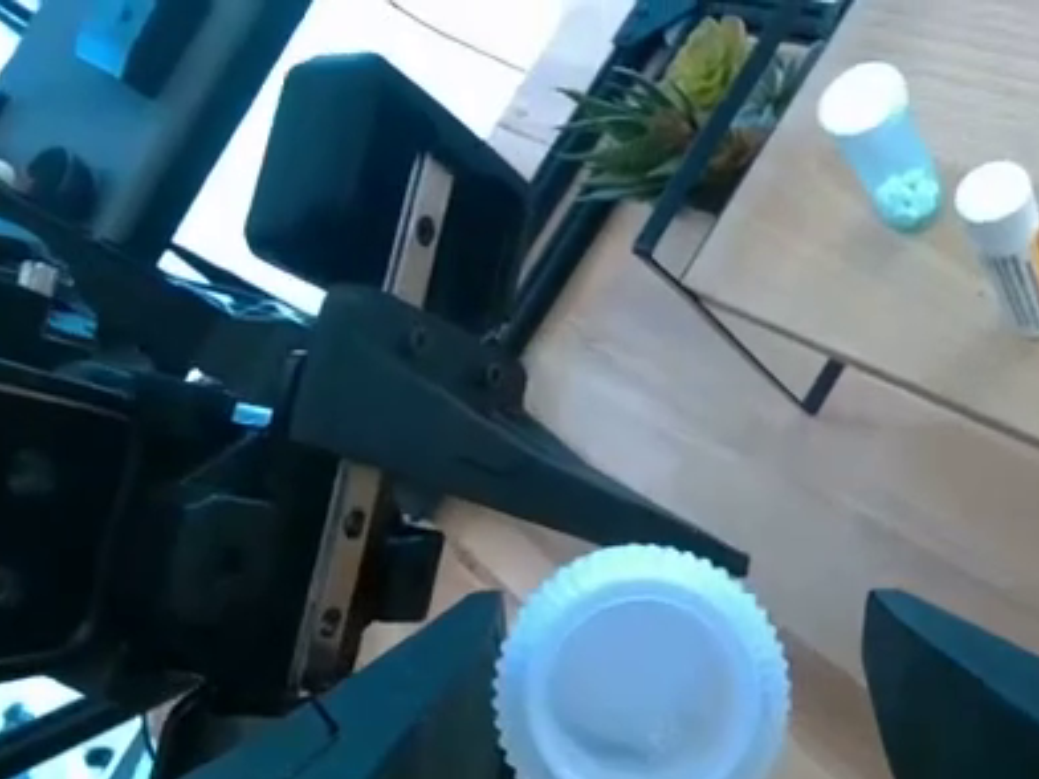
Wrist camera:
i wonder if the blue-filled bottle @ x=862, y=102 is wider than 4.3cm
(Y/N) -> N
